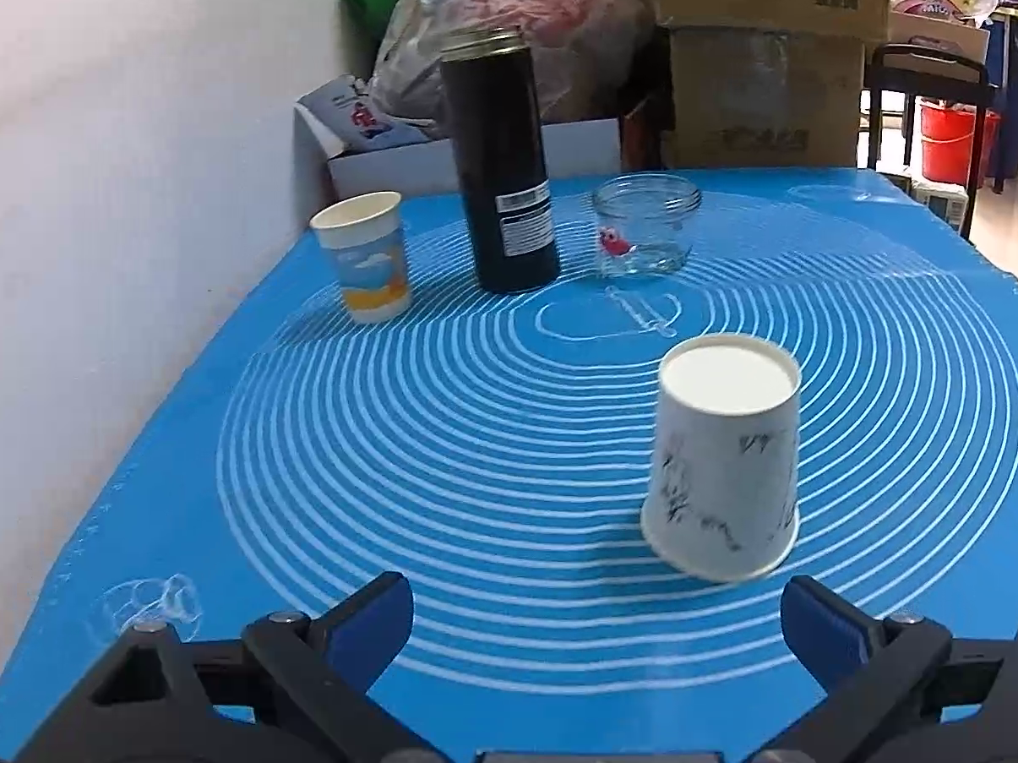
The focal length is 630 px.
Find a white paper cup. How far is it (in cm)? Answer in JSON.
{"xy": [722, 511], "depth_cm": 22.8}
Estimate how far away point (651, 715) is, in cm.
20.4
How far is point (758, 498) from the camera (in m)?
0.22
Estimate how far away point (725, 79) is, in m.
0.67
